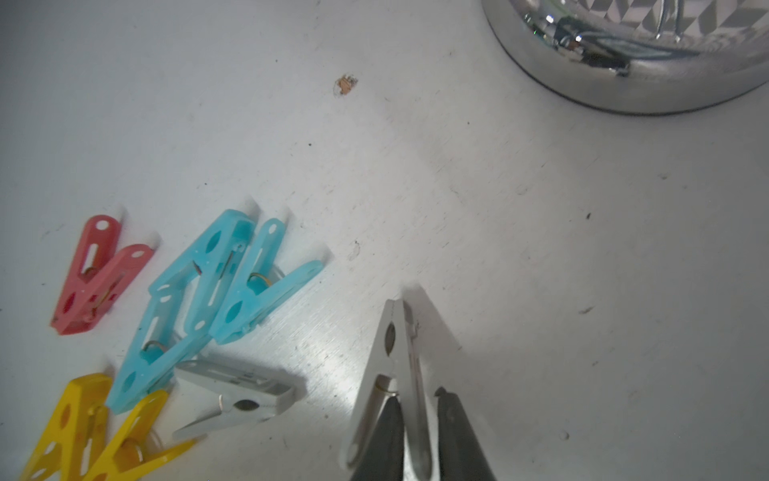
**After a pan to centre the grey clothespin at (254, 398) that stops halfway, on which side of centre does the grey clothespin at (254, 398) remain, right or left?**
left

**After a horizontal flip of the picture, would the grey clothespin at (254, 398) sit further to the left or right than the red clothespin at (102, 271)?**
left

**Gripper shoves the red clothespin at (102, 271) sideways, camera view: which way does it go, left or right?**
left

